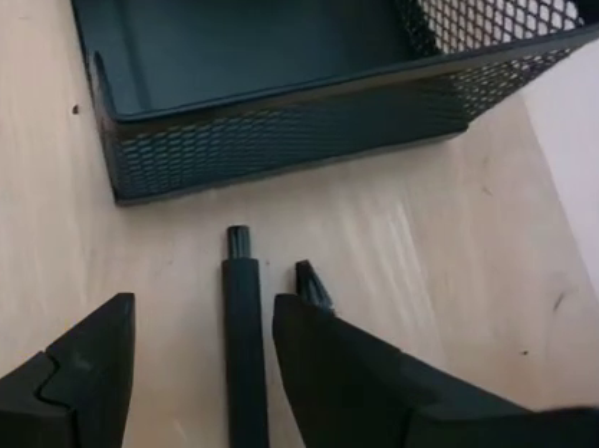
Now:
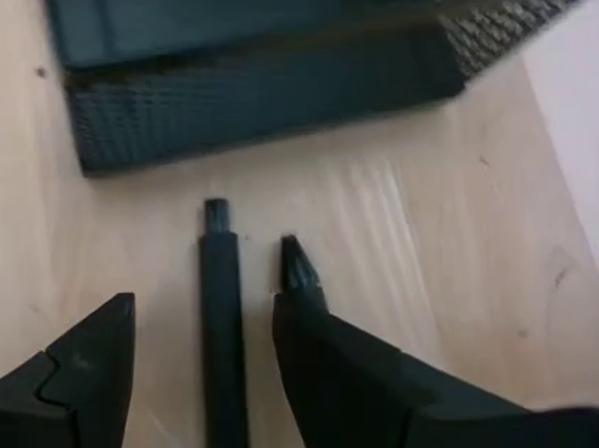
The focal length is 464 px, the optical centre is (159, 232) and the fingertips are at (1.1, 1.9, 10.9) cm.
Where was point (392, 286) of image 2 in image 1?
[402, 310]
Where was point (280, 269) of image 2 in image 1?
[295, 291]
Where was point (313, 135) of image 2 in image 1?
[328, 167]
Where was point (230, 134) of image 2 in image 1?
[251, 167]
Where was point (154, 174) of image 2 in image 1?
[181, 203]
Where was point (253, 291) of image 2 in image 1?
[271, 312]
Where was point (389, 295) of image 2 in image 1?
[399, 318]
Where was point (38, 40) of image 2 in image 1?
[75, 82]
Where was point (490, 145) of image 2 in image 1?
[493, 177]
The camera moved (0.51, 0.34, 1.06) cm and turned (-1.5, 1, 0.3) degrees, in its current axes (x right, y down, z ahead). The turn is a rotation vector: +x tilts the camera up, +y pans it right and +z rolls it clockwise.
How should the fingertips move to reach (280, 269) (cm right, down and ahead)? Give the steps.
In image 1: (295, 291)
Lens distortion: small
Without the rotation = (295, 291) rotated by (1.5, -1, -0.3) degrees = (286, 278)
Disparity in y = 278 - 269 = 9 px, too small to triangulate
Estimated depth: about 11.7 cm
Right of the camera = (x - centre x) * depth / focal length = (280 - 159) * 11.7 / 464 = 3.1 cm
Down from the camera = (y - centre y) * depth / focal length = (269 - 232) * 11.7 / 464 = 0.9 cm
Offset = (right, down, depth) - fingertips = (3.1, 0.9, 11.7) - (1.1, 1.9, 10.9) = (2.0, -1.0, 0.8) cm
If I closed now, would that point be between the fingertips? maybe
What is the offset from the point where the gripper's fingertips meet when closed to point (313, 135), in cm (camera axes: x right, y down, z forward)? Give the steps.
In image 1: (328, 167)
Lens distortion: small
Without the rotation = (328, 167) rotated by (1.5, -1, -0.3) degrees = (319, 154)
Disparity in y = 154 - 135 = 19 px
Pixels from centre = 154 - 232 = -78 px
Depth = (focal length * move down - pixels from centre * move ahead) / disparity = (464 * 0.34 - (-78) * 1.06) / 19 = (157.76 - (-82.68)) / 19 = 240.44 / 19 = 12.7 cm
Right of the camera = (x - centre x) * depth / focal length = (313 - 159) * 12.7 / 464 = 4.2 cm
Down from the camera = (y - centre y) * depth / focal length = (135 - 232) * 12.7 / 464 = -2.7 cm
Offset = (right, down, depth) - fingertips = (4.2, -2.7, 12.7) - (1.1, 1.9, 10.9) = (3.1, -4.6, 1.8) cm
If I closed now, would that point be between the fingertips? no
